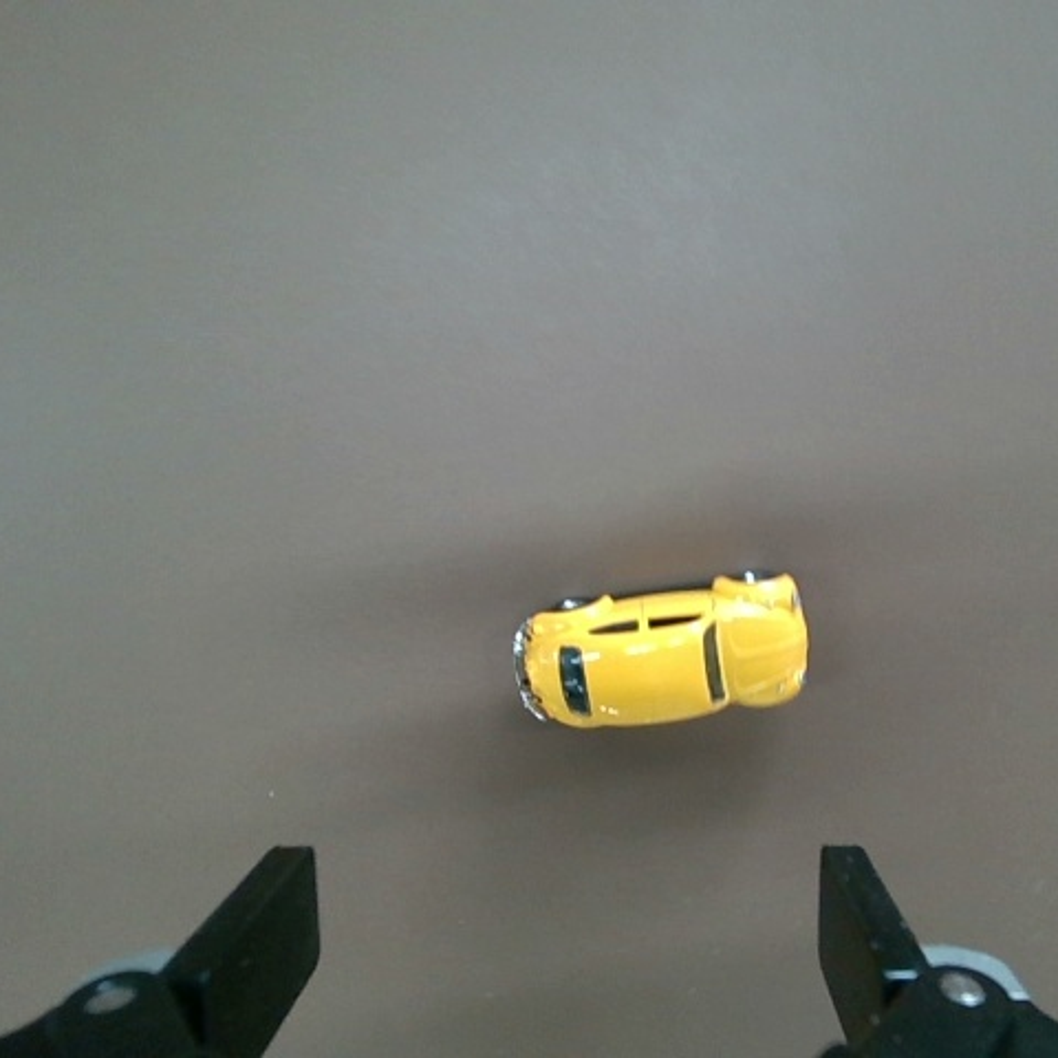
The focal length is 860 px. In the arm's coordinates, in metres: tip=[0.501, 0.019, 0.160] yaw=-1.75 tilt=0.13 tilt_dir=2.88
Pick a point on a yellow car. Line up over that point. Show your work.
Yellow car: pixel (668, 655)
Going straight down, the gripper lands at: (598, 626)
Error right in the picture ≈ 0.025 m
Error up in the picture ≈ -0.008 m
Picture right, in the arm's axes = (cos(yaw), sin(yaw)) = (cos(-1.75), sin(-1.75)) = (-0.178, -0.984)
Picture up, in the arm's axes = (-sin(yaw), cos(yaw)) = (0.984, -0.178)
Move = error right × picture right + error up × picture up = 0.025 × (-0.178, -0.984) + (-0.008) × (0.984, -0.178) = (-0.012, -0.023) m
Goal = tip + move = (0.501, 0.019) + (-0.012, -0.023) = (0.489, -0.004) m
Distance to move = √((-0.012)² + (-0.023)²) = 0.026 m
Lined up to begin with (within 0.02 m)? 0.026 ≥ 0.02, so no
